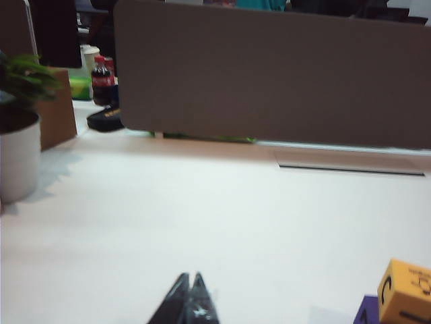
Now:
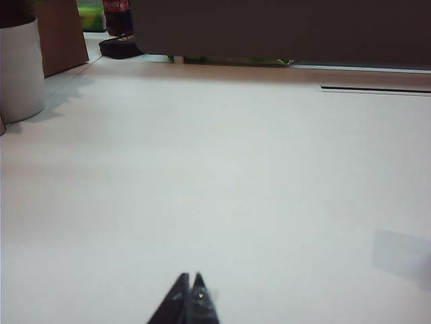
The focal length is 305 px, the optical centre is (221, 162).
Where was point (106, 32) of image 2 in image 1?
[92, 101]
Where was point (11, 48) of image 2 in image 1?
[16, 144]
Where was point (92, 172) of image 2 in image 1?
[81, 255]
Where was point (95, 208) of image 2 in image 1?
[85, 292]
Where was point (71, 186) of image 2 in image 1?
[63, 270]
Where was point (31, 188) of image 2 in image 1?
[30, 272]
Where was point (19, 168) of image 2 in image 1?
[17, 252]
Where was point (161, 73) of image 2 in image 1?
[142, 148]
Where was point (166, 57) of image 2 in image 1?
[147, 132]
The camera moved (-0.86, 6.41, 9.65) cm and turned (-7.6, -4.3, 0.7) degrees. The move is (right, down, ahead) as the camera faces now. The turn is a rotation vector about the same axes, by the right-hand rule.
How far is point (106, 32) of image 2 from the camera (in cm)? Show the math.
Match in image 1: (92, 101)
Lens distortion: small
Corrected for the turn = (92, 101) rotated by (7.6, 4.3, -0.7) degrees = (113, 61)
Disparity in y = 61 - 32 = 29 px
Pixels from centre = 61 - 162 = -101 px
Depth = (focal length * move down - pixels from centre * move ahead) / disparity = (305 * 6.41 - (-101) * 9.65) / 29 = (1955.05 - (-974.65)) / 29 = 2929.7 / 29 = 101.0 cm
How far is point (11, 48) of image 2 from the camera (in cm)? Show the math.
Match in image 1: (16, 144)
Lens distortion: small
Corrected for the turn = (16, 144) rotated by (7.6, 4.3, -0.7) degrees = (44, 107)
Disparity in y = 107 - 48 = 59 px
Pixels from centre = 107 - 162 = -55 px
Depth = (focal length * move down - pixels from centre * move ahead) / disparity = (305 * 6.41 - (-55) * 9.65) / 59 = (1955.05 - (-530.75)) / 59 = 2485.8 / 59 = 42.1 cm
